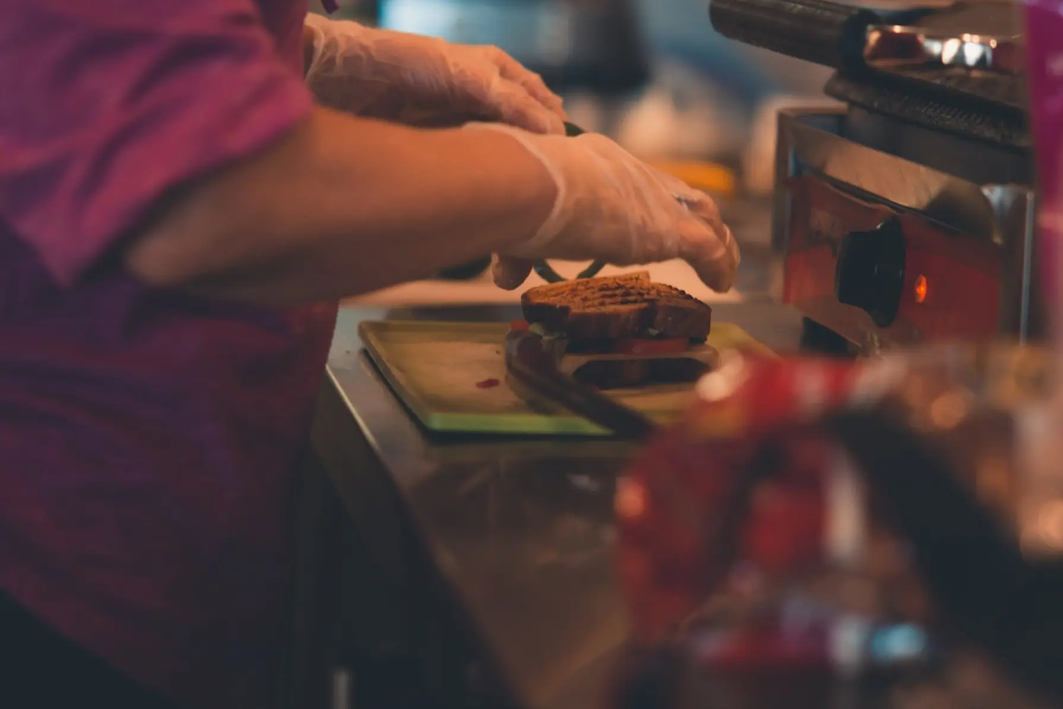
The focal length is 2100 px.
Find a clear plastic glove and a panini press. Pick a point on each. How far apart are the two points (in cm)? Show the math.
Clear plastic glove: at (617, 212), depth ~ 130.5 cm
Panini press: at (902, 168), depth ~ 139.9 cm
Gap in the image plane ~ 19.4 cm
Depth gap = 139.9 - 130.5 = 9.4 cm
Distance = sqrt(gap in the image plane**2 + depth gap**2) = sqrt(19.4**2 + 9.4**2) = 21.6 cm
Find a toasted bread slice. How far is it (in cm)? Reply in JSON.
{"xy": [617, 309], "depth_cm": 145.0}
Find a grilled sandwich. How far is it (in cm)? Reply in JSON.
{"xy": [622, 330], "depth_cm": 144.8}
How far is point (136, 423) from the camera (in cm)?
124.0
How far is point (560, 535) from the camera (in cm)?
117.7
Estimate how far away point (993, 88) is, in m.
1.298
